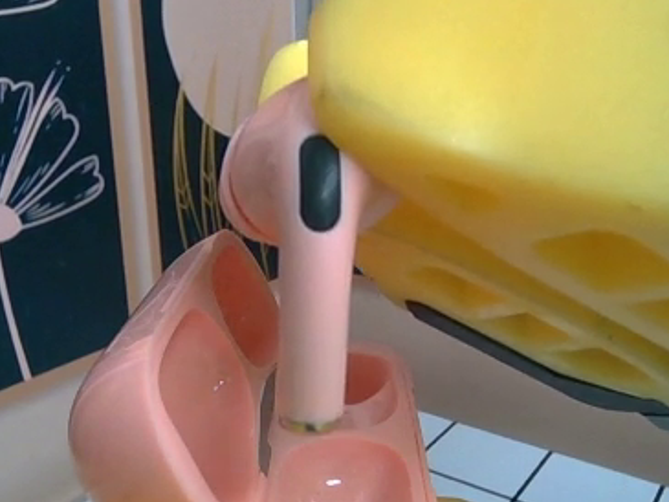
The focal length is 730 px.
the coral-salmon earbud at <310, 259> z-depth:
6.6 cm
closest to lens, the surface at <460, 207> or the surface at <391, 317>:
The surface at <460, 207>
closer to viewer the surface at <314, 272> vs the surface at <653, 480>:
The surface at <314, 272>
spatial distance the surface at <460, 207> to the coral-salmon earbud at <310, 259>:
1.4 cm
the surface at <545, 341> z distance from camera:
9.0 cm
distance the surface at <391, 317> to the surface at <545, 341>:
76.5 cm
